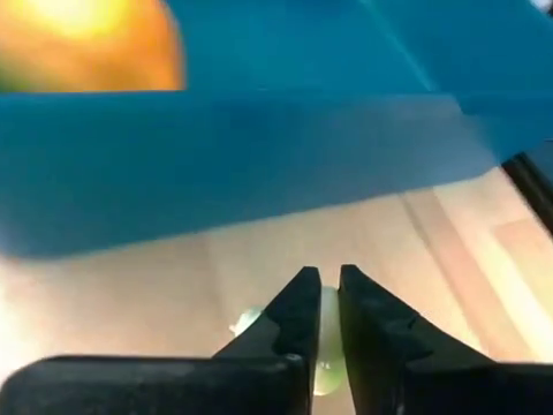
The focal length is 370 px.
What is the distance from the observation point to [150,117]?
6.6cm

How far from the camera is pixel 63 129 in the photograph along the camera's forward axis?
63 millimetres

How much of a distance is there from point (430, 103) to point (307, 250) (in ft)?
0.23

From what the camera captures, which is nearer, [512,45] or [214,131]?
[214,131]

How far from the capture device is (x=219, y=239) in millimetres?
132

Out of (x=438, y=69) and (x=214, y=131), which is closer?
(x=214, y=131)

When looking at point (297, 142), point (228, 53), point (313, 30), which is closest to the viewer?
point (297, 142)

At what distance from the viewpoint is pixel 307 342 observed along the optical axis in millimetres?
61

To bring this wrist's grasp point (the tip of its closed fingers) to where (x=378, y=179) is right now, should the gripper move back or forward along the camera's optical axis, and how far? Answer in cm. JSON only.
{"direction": "forward", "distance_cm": 3.5}

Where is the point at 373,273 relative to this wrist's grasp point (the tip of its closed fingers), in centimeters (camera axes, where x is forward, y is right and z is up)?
(3.7, 2.5, -0.6)

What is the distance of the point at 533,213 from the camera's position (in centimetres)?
21.0

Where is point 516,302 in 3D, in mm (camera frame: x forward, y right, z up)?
(165, 110, -44)

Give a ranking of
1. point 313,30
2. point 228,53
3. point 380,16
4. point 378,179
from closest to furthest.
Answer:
1. point 378,179
2. point 228,53
3. point 313,30
4. point 380,16

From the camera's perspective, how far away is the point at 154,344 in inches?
4.18

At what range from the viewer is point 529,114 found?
132mm

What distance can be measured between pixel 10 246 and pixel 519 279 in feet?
0.66

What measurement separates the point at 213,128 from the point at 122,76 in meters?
0.04

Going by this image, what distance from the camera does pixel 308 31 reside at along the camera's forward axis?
23.2cm

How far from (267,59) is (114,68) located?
11.8 centimetres

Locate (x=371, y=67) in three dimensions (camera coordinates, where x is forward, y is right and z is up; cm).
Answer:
(23.3, 6.0, 8.8)

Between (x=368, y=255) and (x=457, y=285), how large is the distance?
0.147 feet

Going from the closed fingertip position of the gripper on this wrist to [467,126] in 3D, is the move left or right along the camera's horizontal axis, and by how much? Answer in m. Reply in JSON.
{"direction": "right", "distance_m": 0.050}

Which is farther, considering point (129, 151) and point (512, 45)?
point (512, 45)

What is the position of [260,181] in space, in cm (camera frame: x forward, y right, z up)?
(10.9, -0.4, 0.8)

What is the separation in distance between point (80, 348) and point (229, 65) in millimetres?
143

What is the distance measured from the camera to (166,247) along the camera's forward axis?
0.12 metres

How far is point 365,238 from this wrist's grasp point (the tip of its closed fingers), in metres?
0.05
